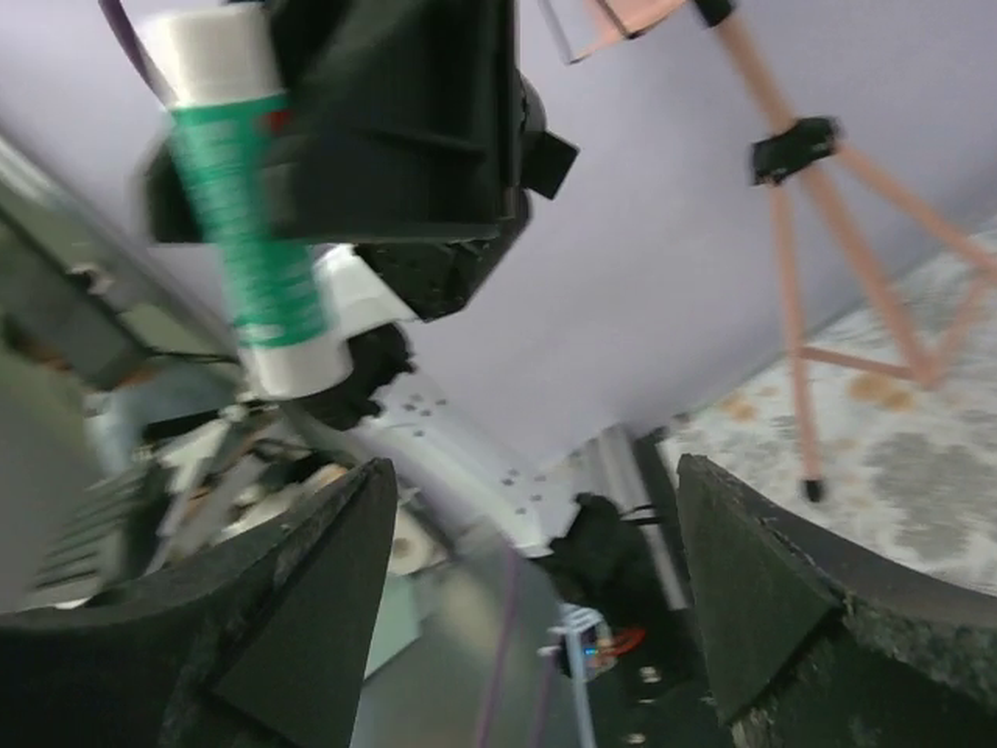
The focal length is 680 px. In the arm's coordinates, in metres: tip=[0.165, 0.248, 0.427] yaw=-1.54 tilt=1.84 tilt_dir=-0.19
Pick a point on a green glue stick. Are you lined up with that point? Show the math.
Green glue stick: at (239, 203)
Going straight down, the gripper lands at: (535, 464)
Error right in the image: about -0.009 m
Error up in the image: about 0.006 m
Image right, in the arm's axes = (cos(yaw), sin(yaw)) = (cos(-1.54), sin(-1.54)) = (0.031, -1.000)
Image up, in the arm's axes = (-sin(yaw), cos(yaw)) = (1.000, 0.031)
Move = error right * image right + error up * image up = -0.009 * (0.031, -1.000) + 0.006 * (1.000, 0.031) = (0.006, 0.009) m
Target = tip + move = (0.165, 0.248) + (0.006, 0.009) = (0.171, 0.257) m
Length of the move = sqrt(0.006^2 + 0.009^2) = 0.011 m
Lined up (within 0.02 m)? 0.011 < 0.02, so yes
